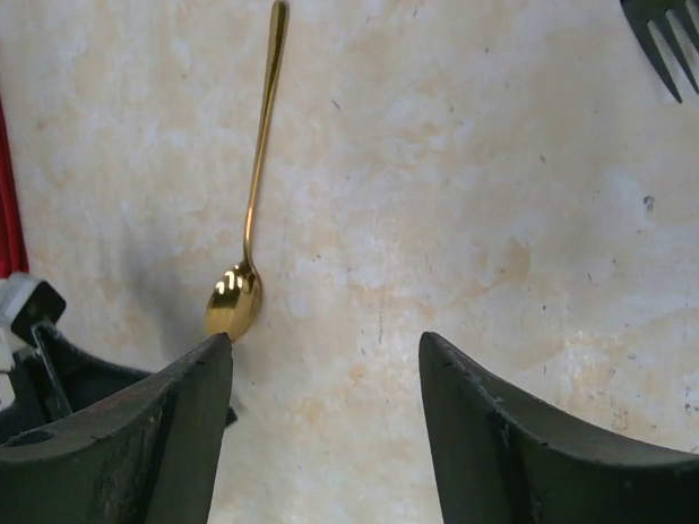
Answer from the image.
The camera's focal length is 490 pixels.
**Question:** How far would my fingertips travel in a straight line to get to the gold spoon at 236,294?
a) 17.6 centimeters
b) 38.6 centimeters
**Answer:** a

